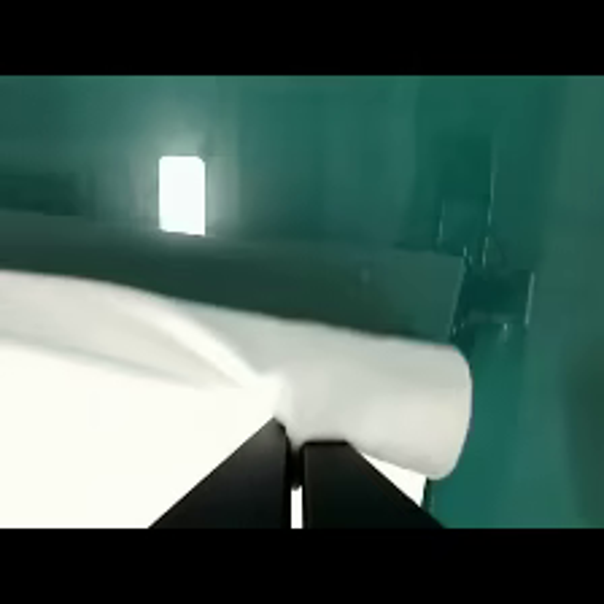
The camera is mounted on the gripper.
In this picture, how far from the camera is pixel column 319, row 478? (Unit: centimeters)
12.3 cm.
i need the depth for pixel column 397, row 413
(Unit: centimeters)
13.7 cm.
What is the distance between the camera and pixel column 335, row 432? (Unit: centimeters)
13.9 cm.
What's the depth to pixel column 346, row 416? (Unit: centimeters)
13.8 cm.
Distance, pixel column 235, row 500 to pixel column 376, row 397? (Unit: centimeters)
4.2 cm.
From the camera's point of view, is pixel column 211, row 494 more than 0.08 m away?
Yes.
